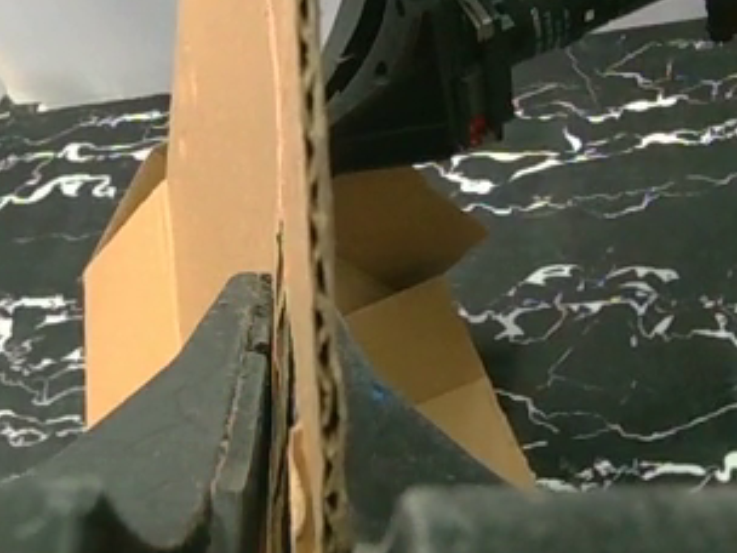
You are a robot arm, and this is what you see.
How far from the camera would you say pixel <718, 272> is (cm)?
Roughly 54.3 centimetres
Length of the straight line joining pixel <660, 551> and pixel <37, 413> (cm)?
Roughly 63.0 centimetres
How far back from the lens is pixel <536, 93> (cm)?
Roughly 68.4 centimetres
Is pixel <37, 413> less than 30 centimetres out from the lens?
No
Distance, pixel <718, 197> to pixel <718, 272> (cm)?
Roughly 5.4 centimetres
